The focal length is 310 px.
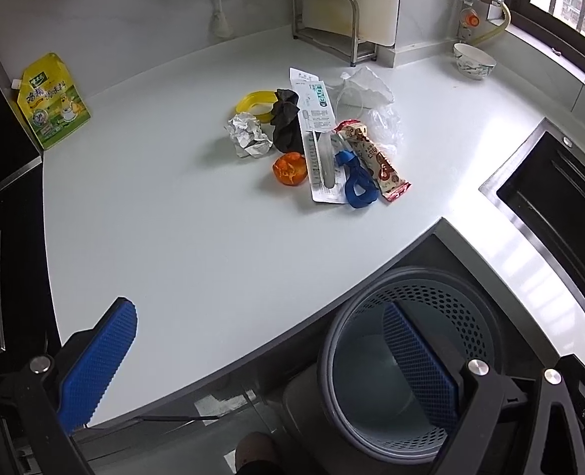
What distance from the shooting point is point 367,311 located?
0.47 meters

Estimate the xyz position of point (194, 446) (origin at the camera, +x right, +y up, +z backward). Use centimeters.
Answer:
(-31.0, -73.0, -83.9)

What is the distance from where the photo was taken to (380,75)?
569 millimetres

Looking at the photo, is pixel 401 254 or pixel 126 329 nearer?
pixel 126 329

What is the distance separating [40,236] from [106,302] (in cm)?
18.7

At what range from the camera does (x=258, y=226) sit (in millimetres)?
364

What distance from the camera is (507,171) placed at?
1.378 feet

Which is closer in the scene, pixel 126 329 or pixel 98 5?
pixel 126 329

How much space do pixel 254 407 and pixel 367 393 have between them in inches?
21.98

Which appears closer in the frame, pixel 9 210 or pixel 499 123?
pixel 9 210

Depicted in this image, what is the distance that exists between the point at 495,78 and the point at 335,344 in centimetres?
78.0

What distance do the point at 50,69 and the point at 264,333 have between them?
62.0 cm

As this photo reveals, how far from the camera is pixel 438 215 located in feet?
1.22

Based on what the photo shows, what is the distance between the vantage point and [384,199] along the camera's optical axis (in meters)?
0.39

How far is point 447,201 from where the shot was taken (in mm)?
384

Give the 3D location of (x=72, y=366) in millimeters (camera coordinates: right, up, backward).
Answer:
(-59, -37, -63)

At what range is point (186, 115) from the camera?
49.2 centimetres
